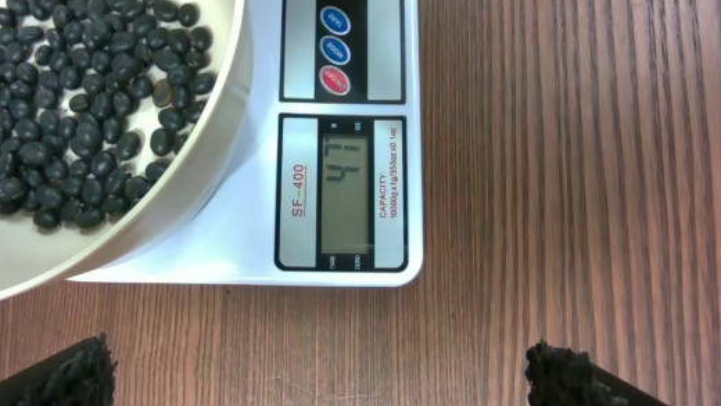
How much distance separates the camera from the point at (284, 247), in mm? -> Depth: 188 millimeters.
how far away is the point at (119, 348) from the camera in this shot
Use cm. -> 20.2 centimeters or so.
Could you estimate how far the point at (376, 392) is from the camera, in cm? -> It's roughly 19.8 centimeters from the lens.
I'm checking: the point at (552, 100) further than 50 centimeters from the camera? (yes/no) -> No.
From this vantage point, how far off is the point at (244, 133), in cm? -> 19.4 centimeters from the camera.
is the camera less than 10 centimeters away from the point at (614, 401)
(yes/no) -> Yes.
